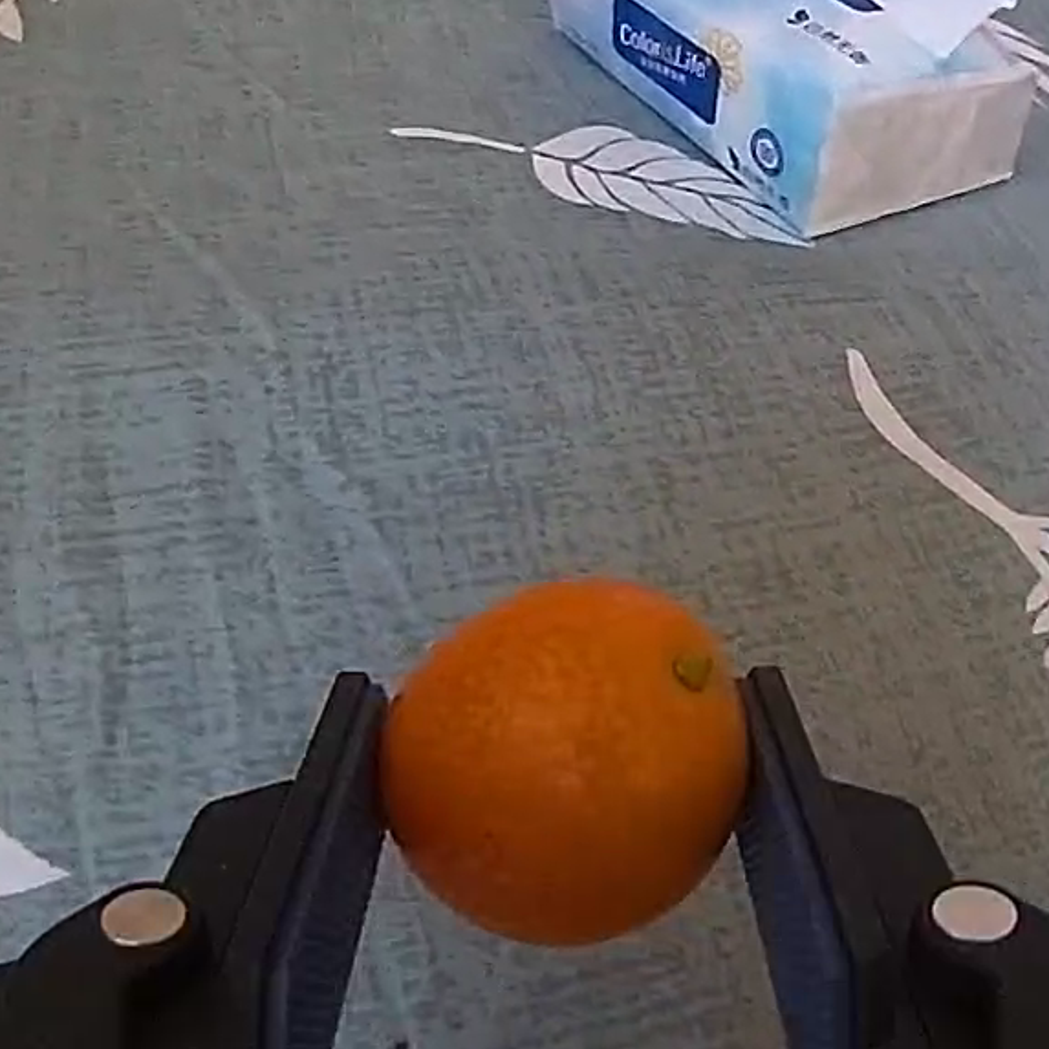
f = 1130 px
In camera coordinates, the leaf-patterned tablecloth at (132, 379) has a depth of 21.8 cm.
In camera coordinates, the orange has a depth of 9.8 cm.
Between the leaf-patterned tablecloth and the orange at (566, 764), the distance is 15.3 cm.
The orange is roughly 3.6 cm across.
